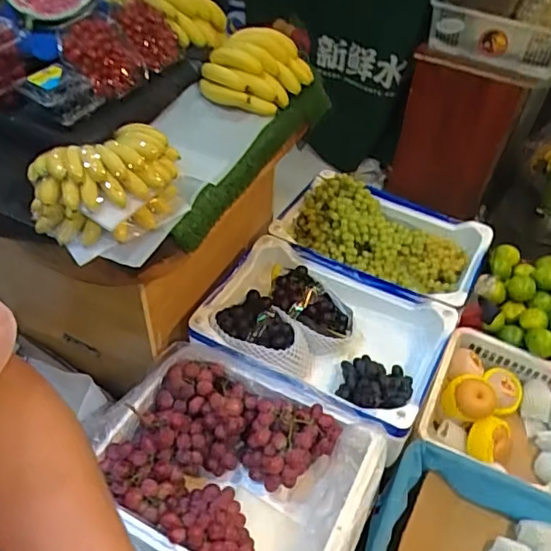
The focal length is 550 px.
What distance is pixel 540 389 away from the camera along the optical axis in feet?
4.611

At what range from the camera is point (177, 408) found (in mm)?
1135

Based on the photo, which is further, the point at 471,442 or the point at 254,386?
the point at 471,442

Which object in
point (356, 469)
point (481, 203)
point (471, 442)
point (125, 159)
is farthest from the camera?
point (481, 203)

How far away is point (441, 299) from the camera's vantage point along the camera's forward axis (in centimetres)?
135.6

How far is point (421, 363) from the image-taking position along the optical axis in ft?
4.385

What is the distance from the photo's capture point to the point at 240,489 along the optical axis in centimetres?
112.8

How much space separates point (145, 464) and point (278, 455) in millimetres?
253

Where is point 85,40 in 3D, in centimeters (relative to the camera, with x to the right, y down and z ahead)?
(-33.4, -41.3, 96.8)

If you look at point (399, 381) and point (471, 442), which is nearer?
point (399, 381)

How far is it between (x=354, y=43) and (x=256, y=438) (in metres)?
1.146

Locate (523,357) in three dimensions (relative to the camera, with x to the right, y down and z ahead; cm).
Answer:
(63.8, 21.1, 141.5)

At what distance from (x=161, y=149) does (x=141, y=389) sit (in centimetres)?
51.1

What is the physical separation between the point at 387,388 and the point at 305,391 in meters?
0.188

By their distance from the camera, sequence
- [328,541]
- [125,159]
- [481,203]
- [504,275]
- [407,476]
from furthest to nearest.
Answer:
[481,203], [504,275], [407,476], [328,541], [125,159]

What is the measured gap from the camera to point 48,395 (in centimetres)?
41.3

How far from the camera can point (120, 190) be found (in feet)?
2.732

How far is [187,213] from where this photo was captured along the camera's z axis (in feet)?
3.115

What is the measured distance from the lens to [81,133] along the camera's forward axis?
3.108ft

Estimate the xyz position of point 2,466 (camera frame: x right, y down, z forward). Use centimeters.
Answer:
(-19.3, 13.5, 38.7)

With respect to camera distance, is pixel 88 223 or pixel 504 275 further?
pixel 504 275

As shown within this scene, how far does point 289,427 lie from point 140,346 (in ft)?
1.340

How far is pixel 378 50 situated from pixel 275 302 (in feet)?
2.683
